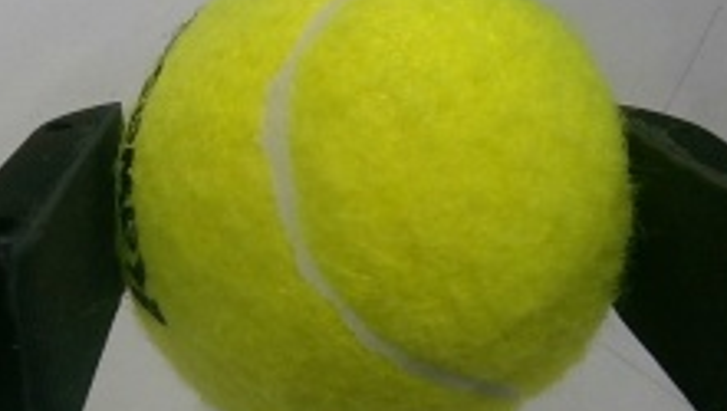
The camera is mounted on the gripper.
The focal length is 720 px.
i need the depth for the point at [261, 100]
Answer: about 8.1 centimetres
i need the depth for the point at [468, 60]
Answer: about 8.4 centimetres
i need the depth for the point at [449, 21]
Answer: about 8.5 centimetres
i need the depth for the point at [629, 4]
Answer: about 31.3 centimetres
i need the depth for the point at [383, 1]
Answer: about 8.4 centimetres
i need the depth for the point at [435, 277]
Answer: about 8.0 centimetres
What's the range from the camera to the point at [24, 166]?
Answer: about 8.7 centimetres
